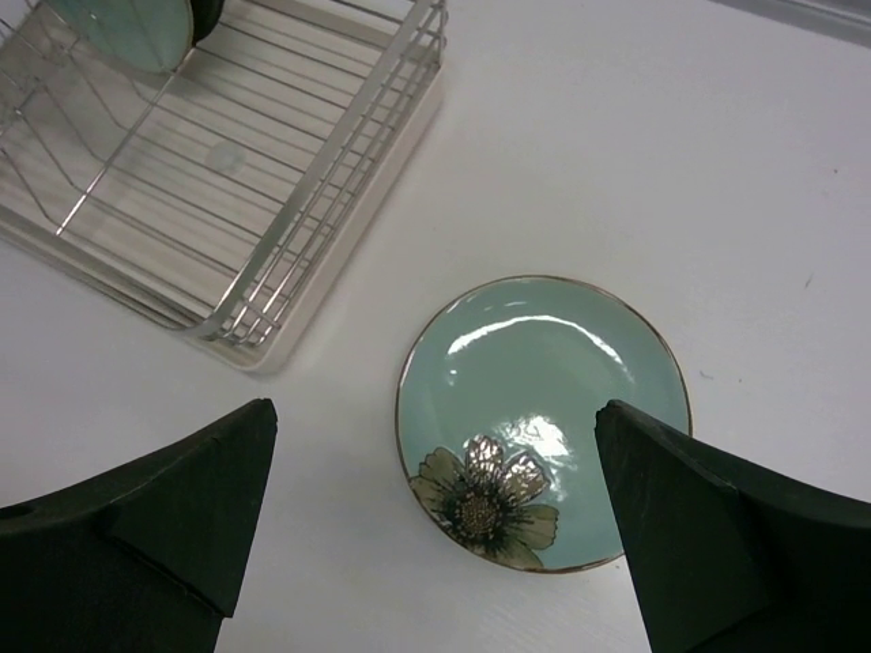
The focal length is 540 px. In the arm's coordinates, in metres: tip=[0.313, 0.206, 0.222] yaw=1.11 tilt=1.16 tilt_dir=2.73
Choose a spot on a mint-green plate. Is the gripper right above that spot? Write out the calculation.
Mint-green plate: pixel (509, 374)
Where the gripper would land: (481, 462)
Gap right in the picture ~ 0.021 m
Gap up in the picture ~ 0.061 m
Picture right, in the arm's axes = (cos(yaw), sin(yaw)) = (cos(1.11), sin(1.11)) = (0.445, 0.896)
Picture up, in the arm's axes = (-sin(yaw), cos(yaw)) = (-0.896, 0.445)
Move = gap right * picture right + gap up * picture up = 0.021 * (0.445, 0.896) + 0.061 * (-0.896, 0.445) = (-0.045, 0.046) m
Goal = tip + move = (0.313, 0.206) + (-0.045, 0.046) = (0.268, 0.252) m
Distance to move = sqrt((-0.045)**2 + 0.046**2) = 0.064 m
Lined up (within 0.02 m)? 0.064 >= 0.02, so no
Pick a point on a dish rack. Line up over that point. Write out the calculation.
Dish rack: pixel (210, 193)
Where the gripper would land: (481, 462)
Gap right in the picture ~ -0.216 m
Gap up in the picture ~ 0.218 m
Picture right, in the arm's axes = (cos(yaw), sin(yaw)) = (cos(1.11), sin(1.11)) = (0.445, 0.896)
Picture up, in the arm's axes = (-sin(yaw), cos(yaw)) = (-0.896, 0.445)
Move = gap right * picture right + gap up * picture up = -0.216 * (0.445, 0.896) + 0.218 * (-0.896, 0.445) = (-0.291, -0.097) m
Goal = tip + move = (0.313, 0.206) + (-0.291, -0.097) = (0.022, 0.109) m
Distance to move = sqrt((-0.291)**2 + (-0.097)**2) = 0.307 m
Lined up before the move (within 0.02 m)? 0.307 >= 0.02, so no
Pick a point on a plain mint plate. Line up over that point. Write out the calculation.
Plain mint plate: pixel (143, 33)
Where the gripper would land: (481, 462)
Gap right in the picture ~ -0.249 m
Gap up in the picture ~ 0.324 m
Picture right, in the arm's axes = (cos(yaw), sin(yaw)) = (cos(1.11), sin(1.11)) = (0.445, 0.896)
Picture up, in the arm's axes = (-sin(yaw), cos(yaw)) = (-0.896, 0.445)
Move = gap right * picture right + gap up * picture up = -0.249 * (0.445, 0.896) + 0.324 * (-0.896, 0.445) = (-0.401, -0.079) m
Goal = tip + move = (0.313, 0.206) + (-0.401, -0.079) = (-0.088, 0.127) m
Distance to move = sqrt((-0.401)**2 + (-0.079)**2) = 0.409 m
Lined up before the move (within 0.02 m)? 0.409 >= 0.02, so no
